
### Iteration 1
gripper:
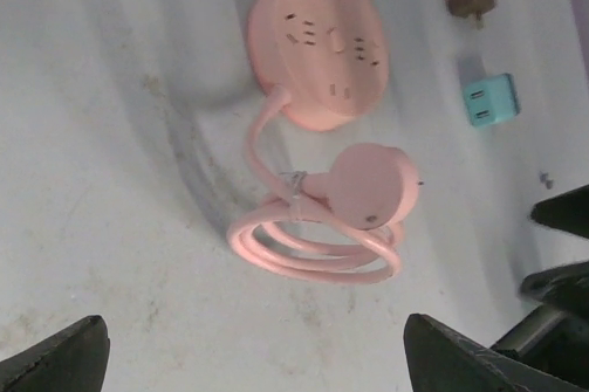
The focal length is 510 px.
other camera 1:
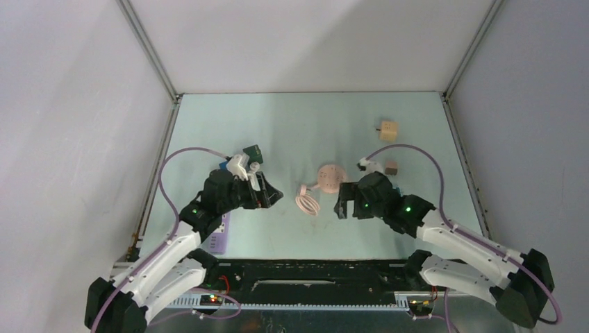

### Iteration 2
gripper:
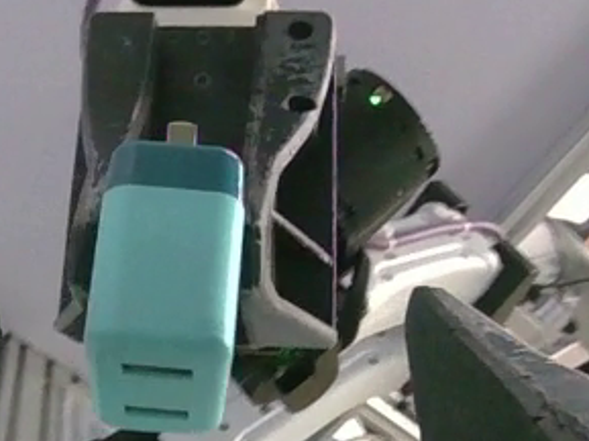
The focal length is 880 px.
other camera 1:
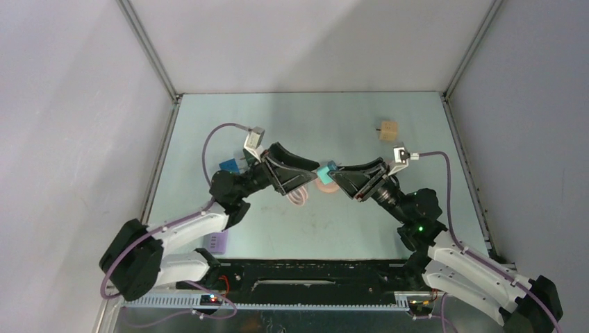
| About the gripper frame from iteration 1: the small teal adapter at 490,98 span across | 1.8 inches |

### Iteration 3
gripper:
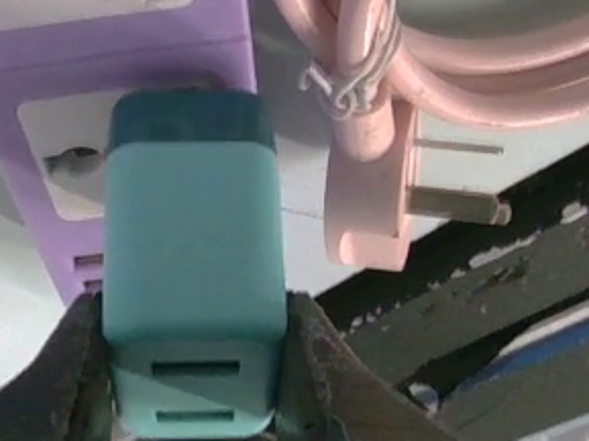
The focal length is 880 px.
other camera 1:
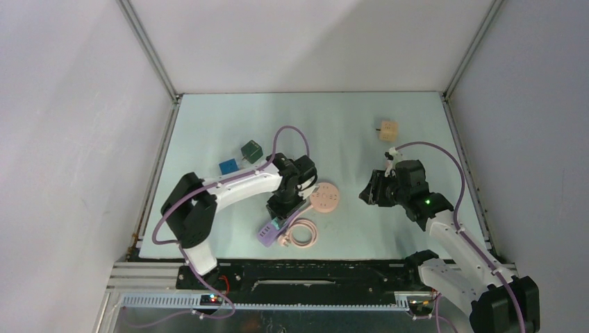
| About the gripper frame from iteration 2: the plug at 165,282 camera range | 6.2 inches |
